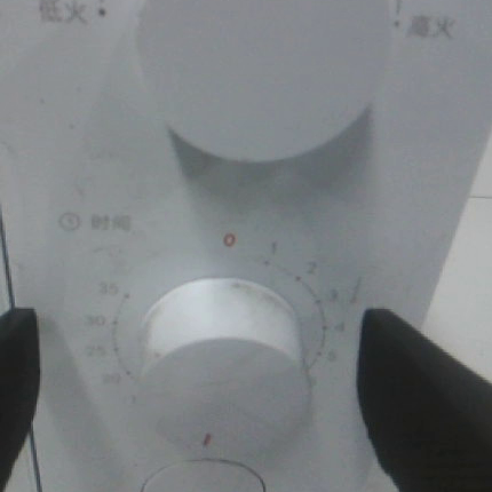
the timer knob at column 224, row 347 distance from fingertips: 0.8 centimeters
